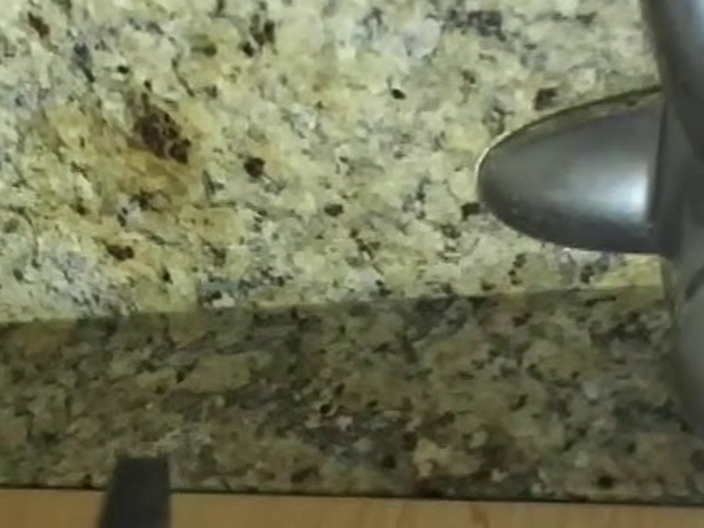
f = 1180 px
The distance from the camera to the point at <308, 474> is 34.6 centimetres.
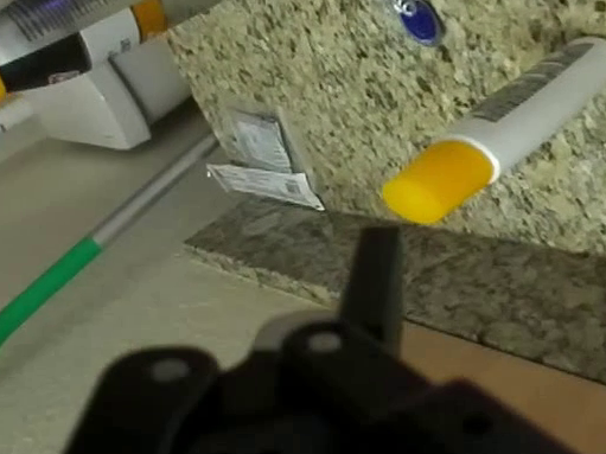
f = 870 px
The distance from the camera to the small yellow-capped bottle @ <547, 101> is 32.3 centimetres.
